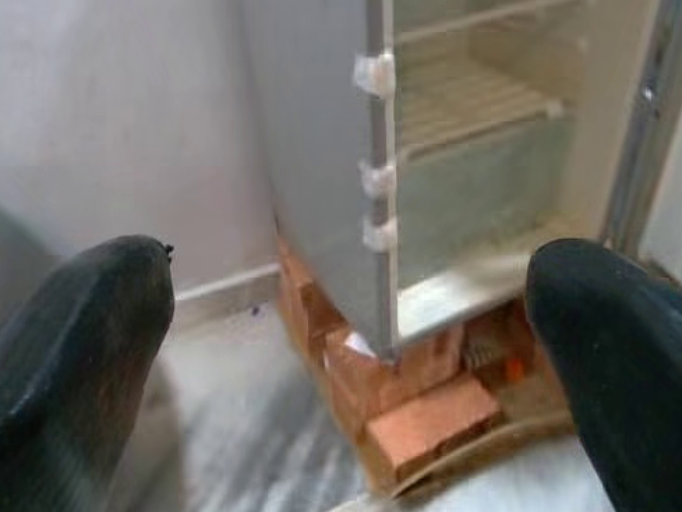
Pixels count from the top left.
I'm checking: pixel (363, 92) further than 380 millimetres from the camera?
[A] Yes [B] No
A
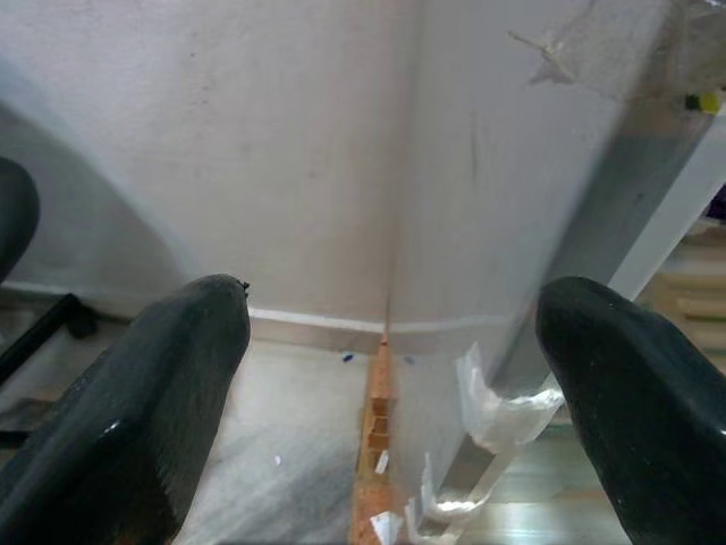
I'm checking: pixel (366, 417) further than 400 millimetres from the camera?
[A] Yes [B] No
A
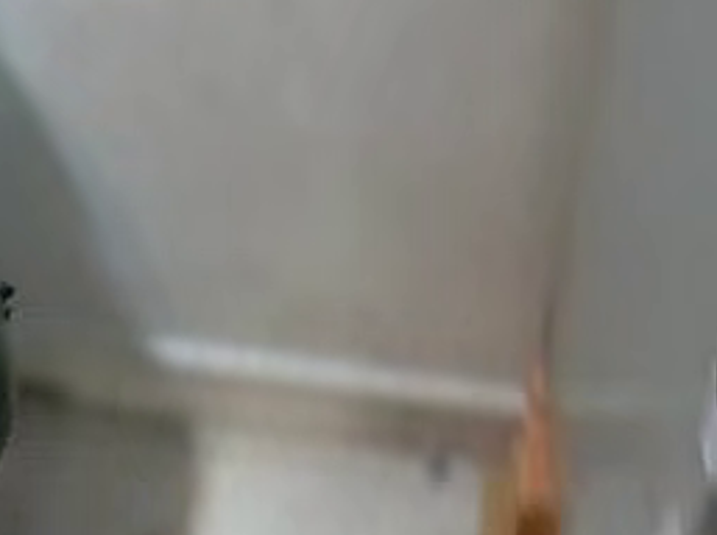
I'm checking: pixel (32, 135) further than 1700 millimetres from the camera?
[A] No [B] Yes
A
